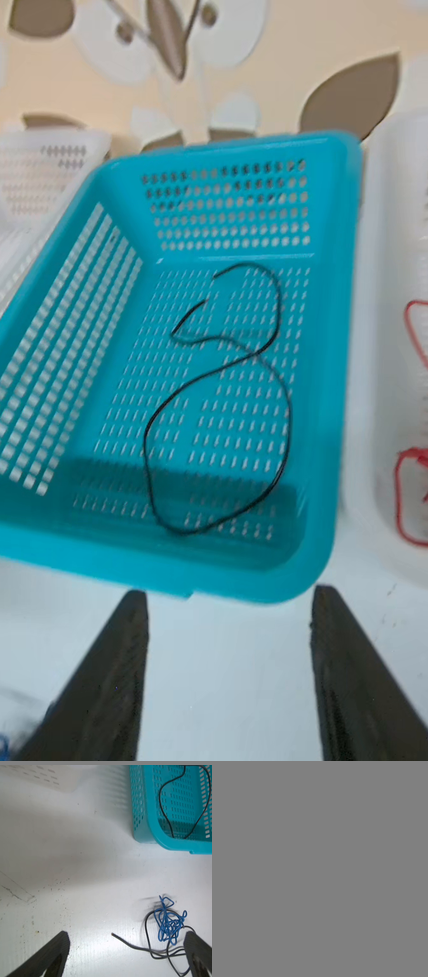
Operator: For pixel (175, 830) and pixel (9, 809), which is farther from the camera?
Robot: Pixel (175, 830).
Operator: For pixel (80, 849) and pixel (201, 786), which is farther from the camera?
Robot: Pixel (201, 786).
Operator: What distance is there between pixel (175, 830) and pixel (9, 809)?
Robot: approx 29.5 cm
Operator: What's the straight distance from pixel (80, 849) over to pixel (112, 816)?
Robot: ~8.2 cm
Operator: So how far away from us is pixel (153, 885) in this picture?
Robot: Close to 22.8 cm.
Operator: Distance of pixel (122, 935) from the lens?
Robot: About 20.8 cm from the camera.
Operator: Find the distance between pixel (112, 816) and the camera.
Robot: Around 21.8 cm.
